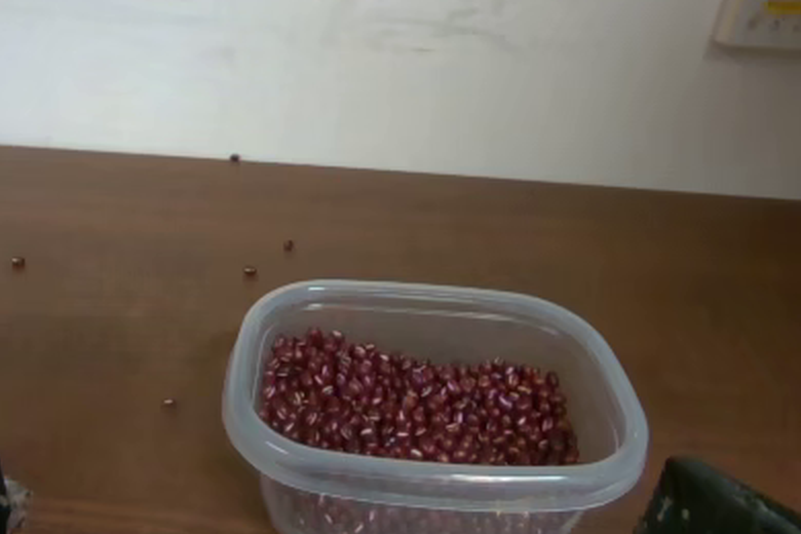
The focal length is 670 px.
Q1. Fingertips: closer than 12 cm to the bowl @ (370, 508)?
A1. nope

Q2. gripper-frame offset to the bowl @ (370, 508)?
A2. right 1.2 cm, down 12.1 cm, forward 11.1 cm

